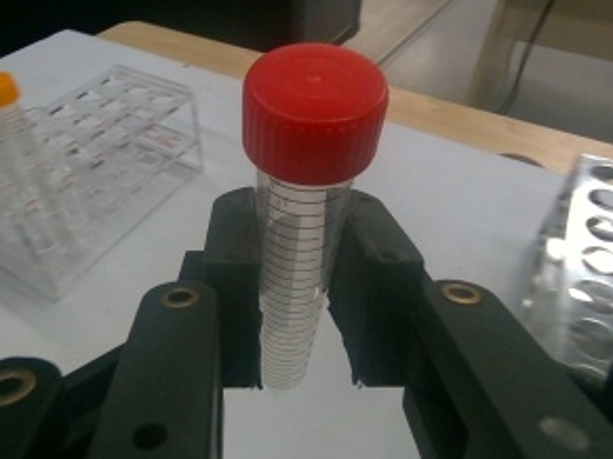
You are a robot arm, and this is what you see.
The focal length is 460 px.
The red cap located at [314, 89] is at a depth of 0.062m.
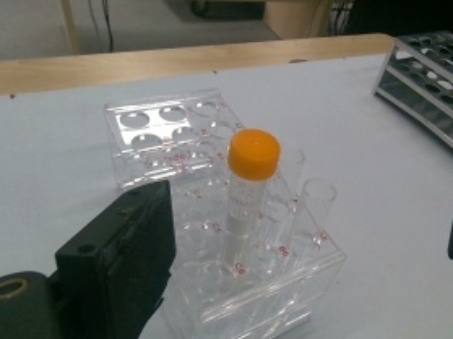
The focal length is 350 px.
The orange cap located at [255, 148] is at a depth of 0.141m.
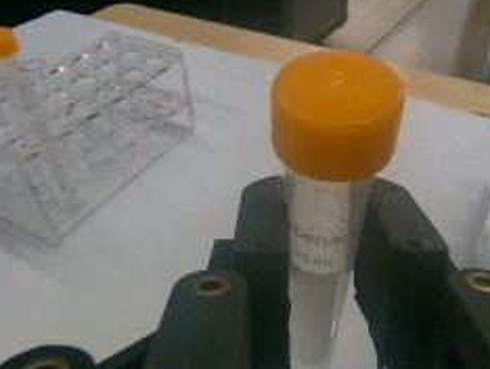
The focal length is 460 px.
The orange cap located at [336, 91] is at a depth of 0.064m.
